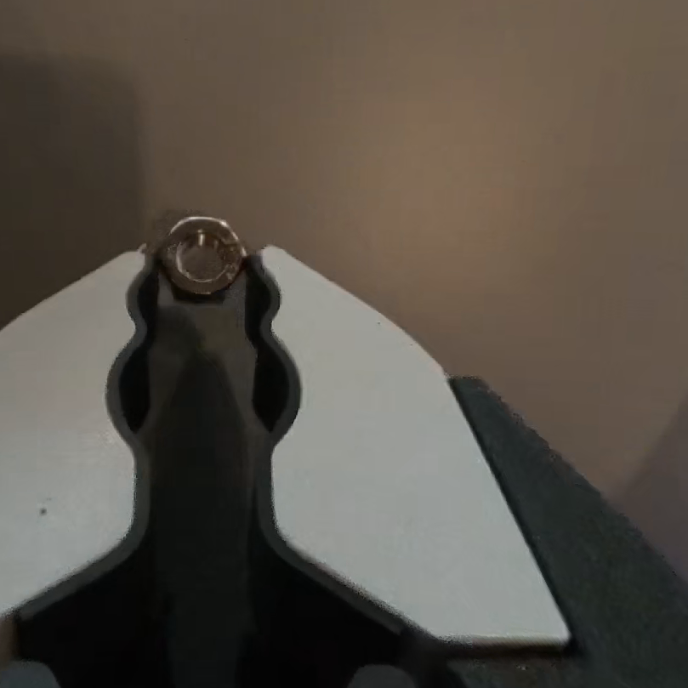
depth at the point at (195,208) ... 0.167 m
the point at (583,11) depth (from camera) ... 0.220 m
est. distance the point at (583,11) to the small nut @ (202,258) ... 0.152 m
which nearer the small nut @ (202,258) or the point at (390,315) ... the small nut @ (202,258)
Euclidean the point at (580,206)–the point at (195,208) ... 0.102 m
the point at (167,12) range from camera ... 0.183 m
